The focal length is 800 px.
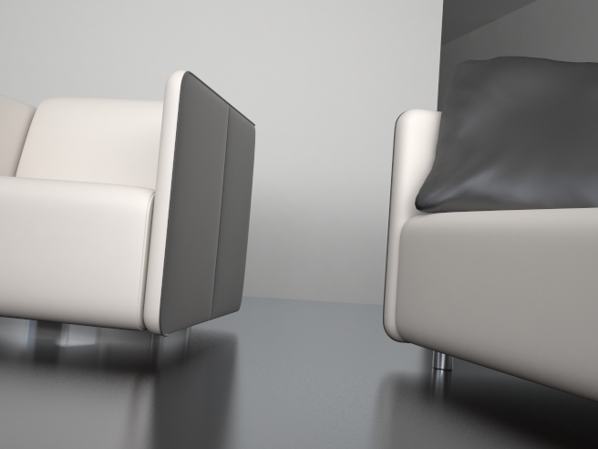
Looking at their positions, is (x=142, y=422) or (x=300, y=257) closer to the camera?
(x=142, y=422)

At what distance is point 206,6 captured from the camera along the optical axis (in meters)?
4.01

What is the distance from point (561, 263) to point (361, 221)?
2802 millimetres

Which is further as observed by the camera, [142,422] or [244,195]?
[244,195]

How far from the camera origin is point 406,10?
432cm

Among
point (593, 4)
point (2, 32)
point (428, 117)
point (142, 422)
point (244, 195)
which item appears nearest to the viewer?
point (142, 422)

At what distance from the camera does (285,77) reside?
412cm

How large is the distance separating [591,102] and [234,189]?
1010 mm

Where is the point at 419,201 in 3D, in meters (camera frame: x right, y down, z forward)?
(0.30, -0.06, 2.00)

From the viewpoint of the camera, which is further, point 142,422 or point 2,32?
point 2,32

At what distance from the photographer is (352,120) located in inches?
166

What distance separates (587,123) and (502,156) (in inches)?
8.2

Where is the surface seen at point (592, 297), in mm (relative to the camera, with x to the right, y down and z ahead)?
(483, 118, 1364)

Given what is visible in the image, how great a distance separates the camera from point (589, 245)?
54.2 inches

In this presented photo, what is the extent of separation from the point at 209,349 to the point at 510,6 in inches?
199

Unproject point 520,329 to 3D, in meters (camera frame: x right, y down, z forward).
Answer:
(0.41, 0.19, 1.55)

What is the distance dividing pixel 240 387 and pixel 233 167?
93cm

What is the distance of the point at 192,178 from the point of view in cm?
192

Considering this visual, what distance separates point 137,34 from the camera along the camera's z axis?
3.91 meters

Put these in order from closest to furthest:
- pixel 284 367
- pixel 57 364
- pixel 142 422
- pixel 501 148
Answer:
1. pixel 142 422
2. pixel 57 364
3. pixel 284 367
4. pixel 501 148

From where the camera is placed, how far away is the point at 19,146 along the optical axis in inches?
97.8

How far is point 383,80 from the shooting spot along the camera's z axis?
4.28 metres

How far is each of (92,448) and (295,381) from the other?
0.68m
